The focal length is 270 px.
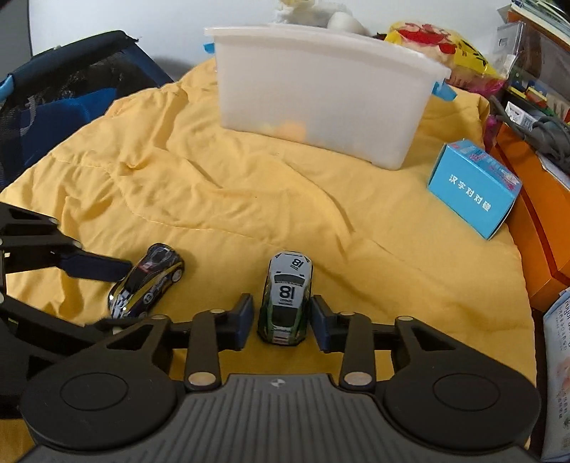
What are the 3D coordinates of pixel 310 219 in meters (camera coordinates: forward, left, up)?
(0.211, -0.022, 0.016)

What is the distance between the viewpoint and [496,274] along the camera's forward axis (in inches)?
7.16

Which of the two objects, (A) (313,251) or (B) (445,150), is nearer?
(A) (313,251)

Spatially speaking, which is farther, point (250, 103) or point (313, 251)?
point (250, 103)

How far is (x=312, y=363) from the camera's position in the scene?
0.136 meters

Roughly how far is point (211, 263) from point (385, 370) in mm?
130

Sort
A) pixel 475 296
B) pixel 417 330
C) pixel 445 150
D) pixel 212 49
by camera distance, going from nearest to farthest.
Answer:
pixel 417 330
pixel 475 296
pixel 445 150
pixel 212 49

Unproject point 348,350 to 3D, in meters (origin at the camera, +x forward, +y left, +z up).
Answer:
(0.071, -0.019, -0.032)

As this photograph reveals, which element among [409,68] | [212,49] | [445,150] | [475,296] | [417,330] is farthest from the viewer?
[212,49]

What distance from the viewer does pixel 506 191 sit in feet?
0.614

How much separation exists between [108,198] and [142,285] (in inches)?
4.89

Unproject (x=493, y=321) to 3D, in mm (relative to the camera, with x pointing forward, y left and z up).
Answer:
(148, -161, -63)

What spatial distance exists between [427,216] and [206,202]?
0.205 meters

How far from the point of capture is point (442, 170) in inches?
9.52

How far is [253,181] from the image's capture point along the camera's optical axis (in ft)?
0.783

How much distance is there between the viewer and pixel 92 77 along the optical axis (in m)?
0.507

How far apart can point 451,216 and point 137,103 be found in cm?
45.3

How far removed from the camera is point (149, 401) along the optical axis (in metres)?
0.043

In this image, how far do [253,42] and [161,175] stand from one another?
16.5cm

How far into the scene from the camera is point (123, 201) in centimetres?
21.1

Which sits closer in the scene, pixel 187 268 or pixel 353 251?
pixel 187 268

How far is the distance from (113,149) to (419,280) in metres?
0.347

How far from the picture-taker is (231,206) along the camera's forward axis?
215 mm
